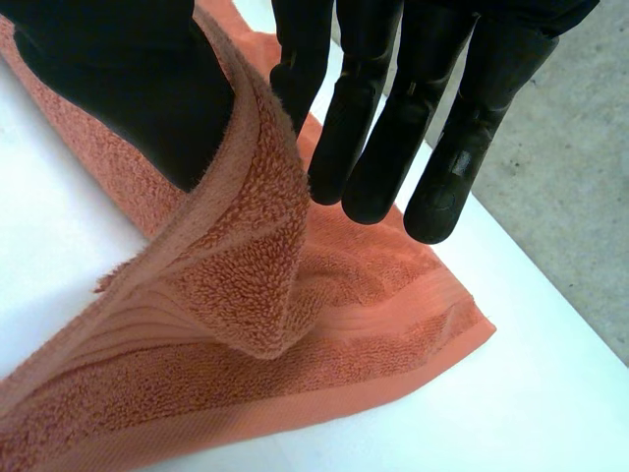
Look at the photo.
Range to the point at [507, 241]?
58.8 centimetres.
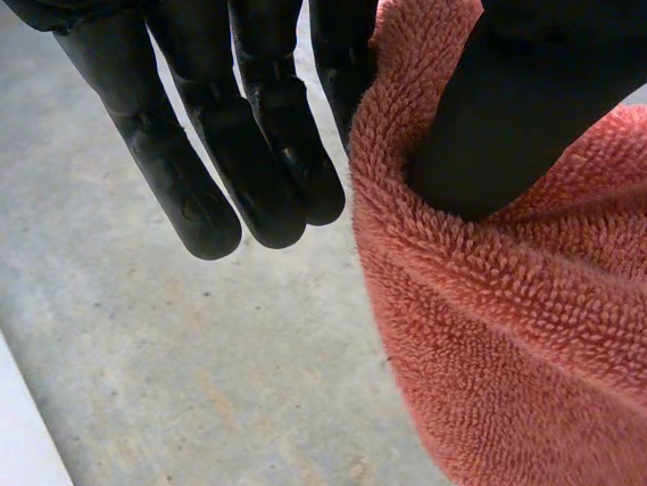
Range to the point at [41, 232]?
79.9 centimetres.
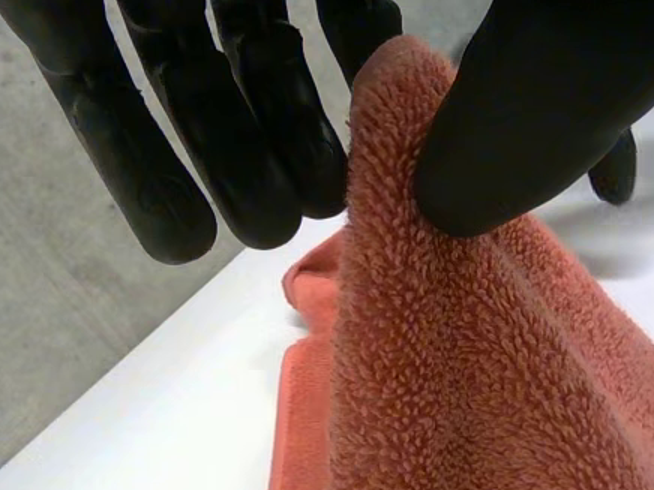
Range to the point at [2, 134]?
65.9 centimetres.
